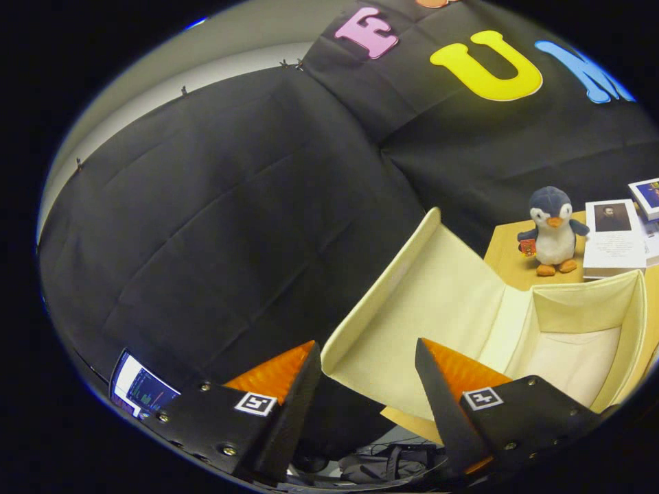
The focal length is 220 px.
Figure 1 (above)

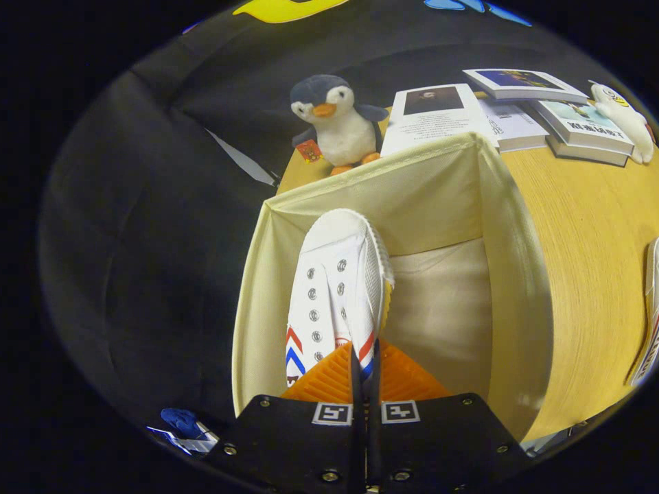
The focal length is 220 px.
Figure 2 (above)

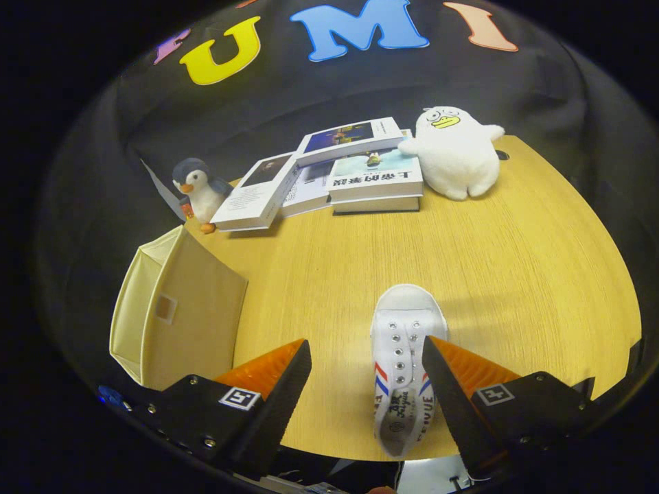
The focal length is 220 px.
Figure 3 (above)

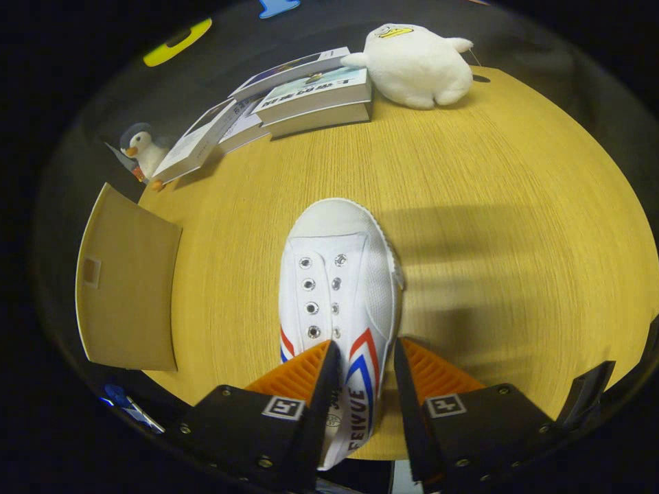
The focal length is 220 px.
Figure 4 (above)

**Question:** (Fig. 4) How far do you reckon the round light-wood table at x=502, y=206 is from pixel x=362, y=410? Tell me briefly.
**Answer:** roughly 22.6 cm

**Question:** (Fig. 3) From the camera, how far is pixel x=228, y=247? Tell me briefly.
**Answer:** The depth is 52.3 cm.

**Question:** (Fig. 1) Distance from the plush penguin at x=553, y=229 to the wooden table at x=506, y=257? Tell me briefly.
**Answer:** Looks like 27.1 cm.

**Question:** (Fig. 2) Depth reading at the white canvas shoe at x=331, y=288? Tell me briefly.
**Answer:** 14.7 cm.

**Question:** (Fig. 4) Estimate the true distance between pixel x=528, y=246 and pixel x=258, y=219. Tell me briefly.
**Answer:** roughly 29.2 cm

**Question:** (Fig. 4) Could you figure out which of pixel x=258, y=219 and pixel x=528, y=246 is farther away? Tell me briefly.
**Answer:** pixel x=258, y=219

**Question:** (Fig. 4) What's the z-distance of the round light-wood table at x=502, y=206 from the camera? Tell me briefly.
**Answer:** The depth is 15.9 cm.

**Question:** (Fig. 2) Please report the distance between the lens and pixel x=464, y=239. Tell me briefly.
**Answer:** Looks like 23.7 cm.

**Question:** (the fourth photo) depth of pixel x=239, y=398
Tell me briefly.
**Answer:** I'd estimate 6.8 cm.

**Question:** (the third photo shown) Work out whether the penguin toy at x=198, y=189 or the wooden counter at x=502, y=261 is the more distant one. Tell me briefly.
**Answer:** The penguin toy lies farther out.

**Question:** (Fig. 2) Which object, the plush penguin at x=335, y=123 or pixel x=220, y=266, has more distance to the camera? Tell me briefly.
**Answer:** Pixel x=220, y=266 is the more distant one.

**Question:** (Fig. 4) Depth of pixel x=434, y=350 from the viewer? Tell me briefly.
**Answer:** Pixel x=434, y=350 sits about 14.7 cm away.

